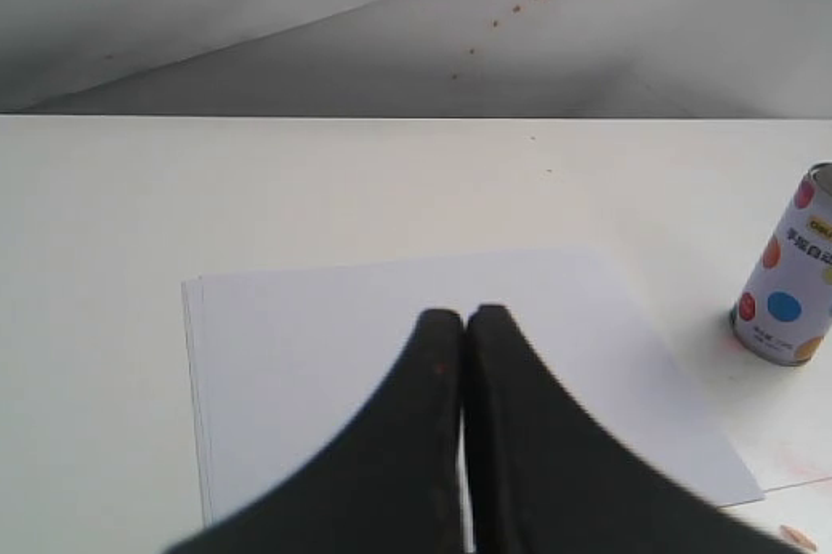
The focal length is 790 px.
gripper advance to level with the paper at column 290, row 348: 30.9 cm
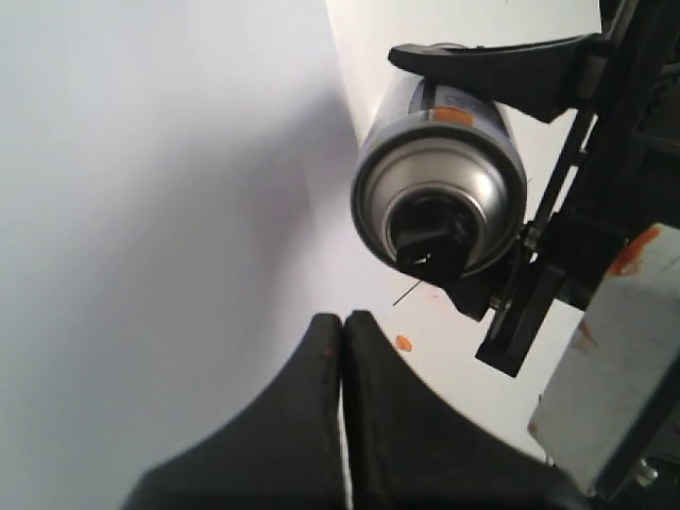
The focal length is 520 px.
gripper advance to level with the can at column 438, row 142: 5.8 cm
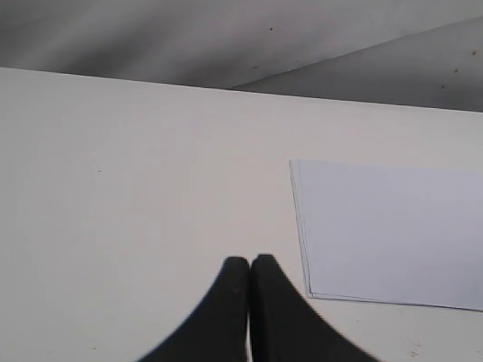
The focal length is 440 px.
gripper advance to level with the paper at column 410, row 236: 27.7 cm
